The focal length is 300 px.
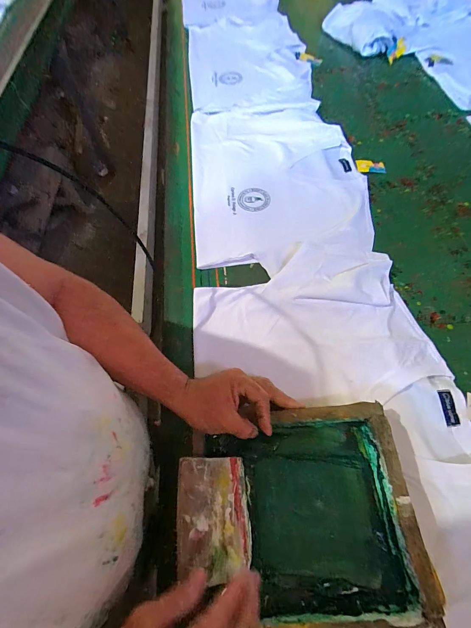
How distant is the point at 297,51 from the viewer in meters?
0.941

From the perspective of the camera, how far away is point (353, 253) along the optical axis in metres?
0.575

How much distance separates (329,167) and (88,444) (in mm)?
737

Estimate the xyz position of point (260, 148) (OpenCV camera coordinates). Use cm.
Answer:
(6.3, -42.3, 75.8)

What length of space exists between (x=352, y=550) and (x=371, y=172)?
72.2 centimetres

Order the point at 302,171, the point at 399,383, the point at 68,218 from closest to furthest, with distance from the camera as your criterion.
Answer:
the point at 399,383
the point at 302,171
the point at 68,218

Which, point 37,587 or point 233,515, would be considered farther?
point 233,515

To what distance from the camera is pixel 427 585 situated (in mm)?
317

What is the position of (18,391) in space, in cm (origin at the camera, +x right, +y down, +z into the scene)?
(-17.1, 6.1, 23.4)

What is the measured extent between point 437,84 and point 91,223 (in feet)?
5.352

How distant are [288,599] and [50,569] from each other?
275mm

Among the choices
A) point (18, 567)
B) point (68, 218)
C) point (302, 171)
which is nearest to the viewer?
point (18, 567)

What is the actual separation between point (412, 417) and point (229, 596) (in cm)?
33.5

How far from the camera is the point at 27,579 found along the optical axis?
0.695 ft

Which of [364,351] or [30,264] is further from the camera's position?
[364,351]

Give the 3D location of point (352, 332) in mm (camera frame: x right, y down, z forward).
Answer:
(197, 32, 501)

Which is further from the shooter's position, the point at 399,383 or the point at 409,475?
the point at 399,383

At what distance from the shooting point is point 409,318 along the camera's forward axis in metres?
0.518

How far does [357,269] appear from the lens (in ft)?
1.811

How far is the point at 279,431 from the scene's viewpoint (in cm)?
43.9

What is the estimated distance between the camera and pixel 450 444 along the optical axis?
42.1 centimetres

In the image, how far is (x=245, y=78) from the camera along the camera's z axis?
0.905 meters

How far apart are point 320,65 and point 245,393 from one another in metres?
1.034
